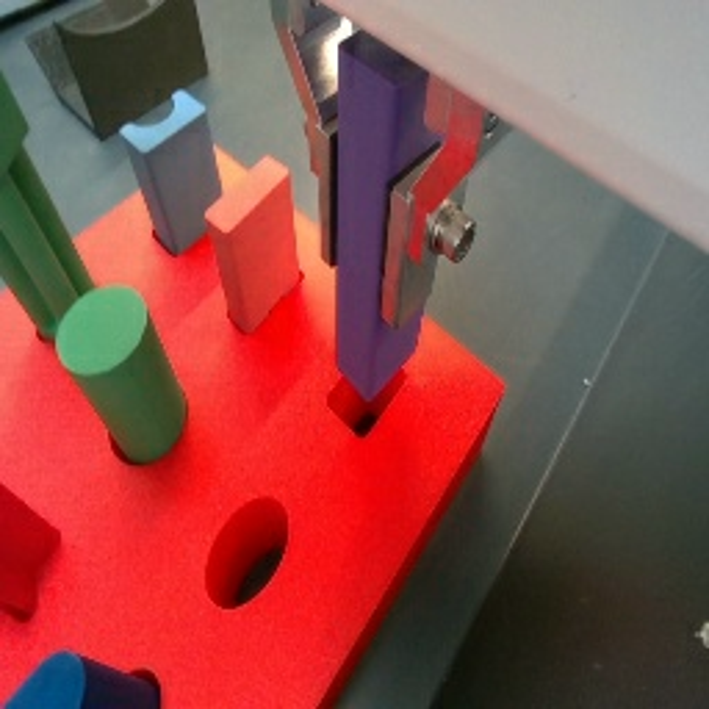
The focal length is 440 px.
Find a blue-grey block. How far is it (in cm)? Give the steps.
Pixel: (173, 159)
Endpoints: (142, 185), (215, 159)
Apparent span = √((215 − 142)² + (185 − 159)²) = 77 px
True span ≈ 4.0 cm
Distance from the camera = focal length × true span ÷ apparent span = 440 × 4.0 ÷ 77 = 22.9 cm
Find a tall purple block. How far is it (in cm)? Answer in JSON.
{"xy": [383, 131], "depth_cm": 11.0}
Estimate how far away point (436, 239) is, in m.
0.117
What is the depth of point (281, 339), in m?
0.219
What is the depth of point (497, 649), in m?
0.177
